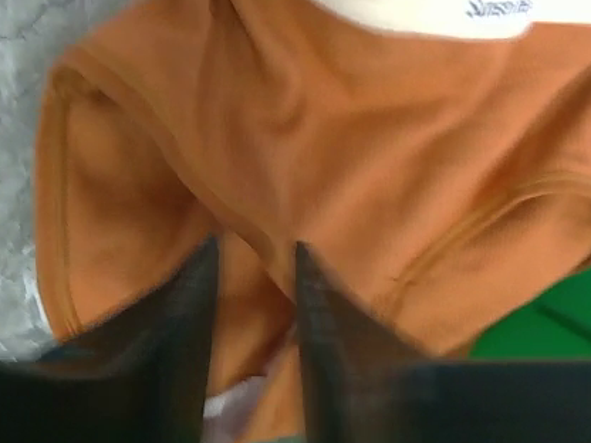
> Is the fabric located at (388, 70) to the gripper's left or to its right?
Right
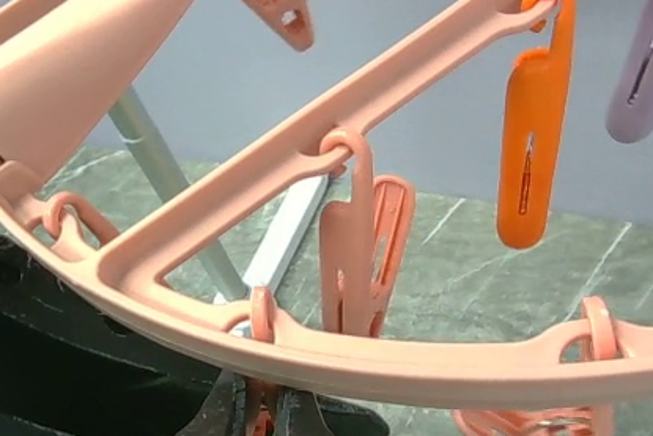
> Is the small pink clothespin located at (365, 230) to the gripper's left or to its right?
Right
